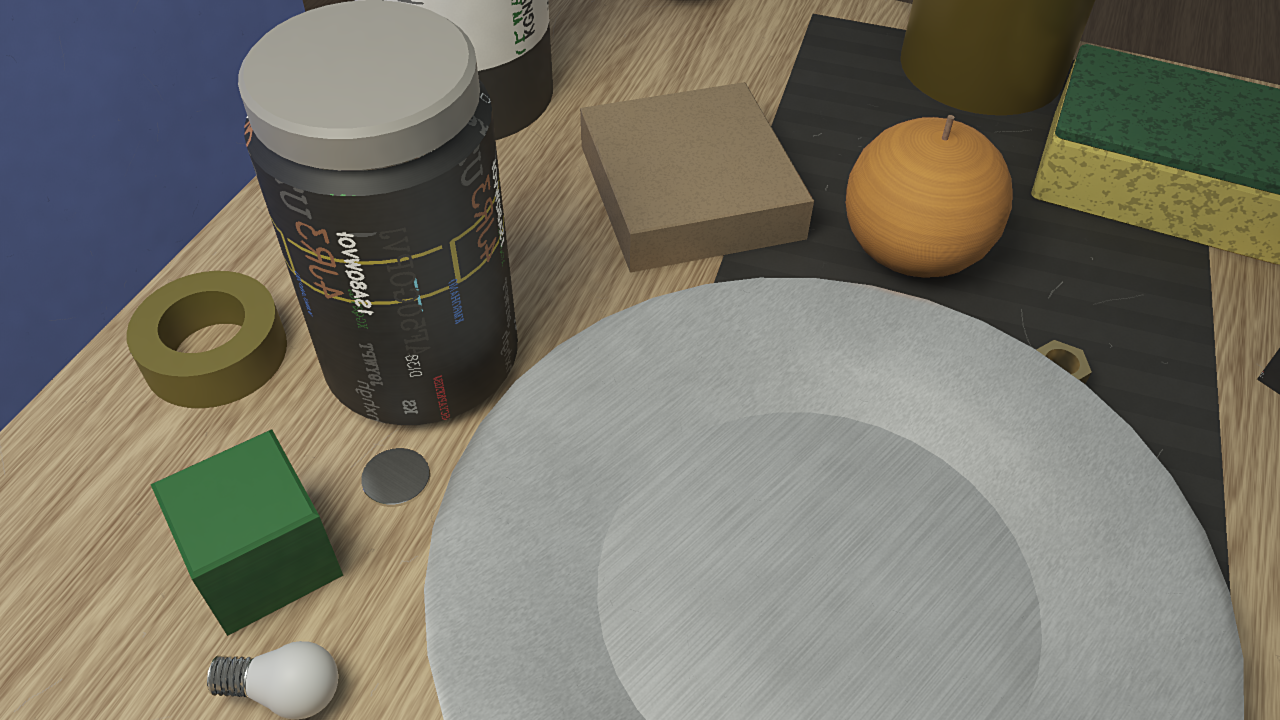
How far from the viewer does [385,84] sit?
30.5cm

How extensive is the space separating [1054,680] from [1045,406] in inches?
3.97

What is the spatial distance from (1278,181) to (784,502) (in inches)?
9.78

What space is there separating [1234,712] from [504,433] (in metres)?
0.240

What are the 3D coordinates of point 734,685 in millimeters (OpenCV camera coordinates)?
(29, 100, 326)

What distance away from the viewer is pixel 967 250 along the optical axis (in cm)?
41.5

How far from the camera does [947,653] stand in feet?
1.096

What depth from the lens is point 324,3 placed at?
223.9 cm

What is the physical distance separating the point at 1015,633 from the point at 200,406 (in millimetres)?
299

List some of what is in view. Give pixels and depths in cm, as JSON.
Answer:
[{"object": "box", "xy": [693, 176], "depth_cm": 45.2}]

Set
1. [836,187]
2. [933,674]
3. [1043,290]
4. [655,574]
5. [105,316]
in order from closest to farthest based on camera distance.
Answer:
[933,674]
[655,574]
[1043,290]
[836,187]
[105,316]

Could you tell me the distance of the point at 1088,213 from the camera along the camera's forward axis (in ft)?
1.559

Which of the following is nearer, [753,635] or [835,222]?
[753,635]

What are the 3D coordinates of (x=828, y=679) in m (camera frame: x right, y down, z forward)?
(0.058, 0.099, 0.328)

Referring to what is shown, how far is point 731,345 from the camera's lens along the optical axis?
404mm

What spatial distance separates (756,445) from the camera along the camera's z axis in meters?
0.385

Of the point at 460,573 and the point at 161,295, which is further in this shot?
the point at 161,295

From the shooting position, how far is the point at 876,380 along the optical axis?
1.309 feet
